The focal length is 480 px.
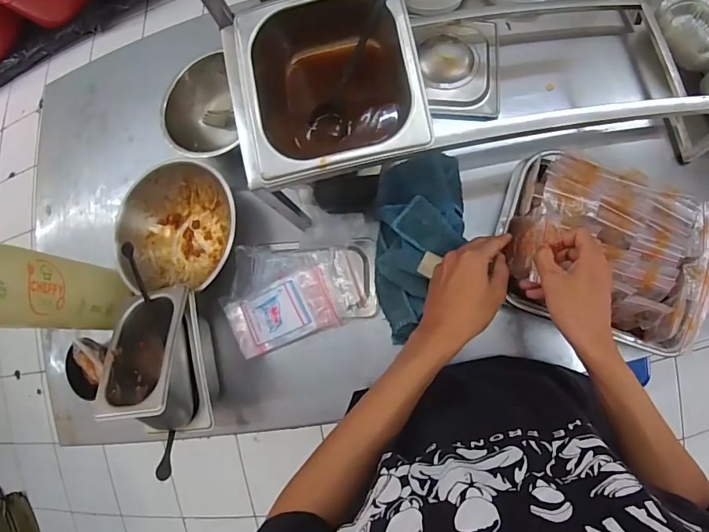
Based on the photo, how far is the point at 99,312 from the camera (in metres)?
0.626

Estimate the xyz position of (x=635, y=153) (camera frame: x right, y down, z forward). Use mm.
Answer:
(438, -185, 649)

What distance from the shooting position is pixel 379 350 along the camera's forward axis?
62.8cm

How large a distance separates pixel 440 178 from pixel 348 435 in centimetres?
35.6

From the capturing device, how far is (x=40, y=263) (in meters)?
0.495

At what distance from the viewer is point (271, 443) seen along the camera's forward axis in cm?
153.6

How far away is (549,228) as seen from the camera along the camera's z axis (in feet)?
1.551

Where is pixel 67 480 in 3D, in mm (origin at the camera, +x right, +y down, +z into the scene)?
(-1221, 854, 1572)

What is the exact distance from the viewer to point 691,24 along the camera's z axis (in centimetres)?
57.5

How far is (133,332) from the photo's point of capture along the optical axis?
579 millimetres

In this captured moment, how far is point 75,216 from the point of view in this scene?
73.9 cm

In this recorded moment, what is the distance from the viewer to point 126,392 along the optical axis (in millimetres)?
555

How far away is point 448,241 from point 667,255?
0.287m

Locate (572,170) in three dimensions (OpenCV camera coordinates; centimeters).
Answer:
(26.9, -12.2, 54.4)

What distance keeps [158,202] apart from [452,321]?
0.477m

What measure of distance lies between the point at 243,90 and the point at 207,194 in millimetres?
294

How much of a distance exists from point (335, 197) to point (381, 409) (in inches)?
11.62
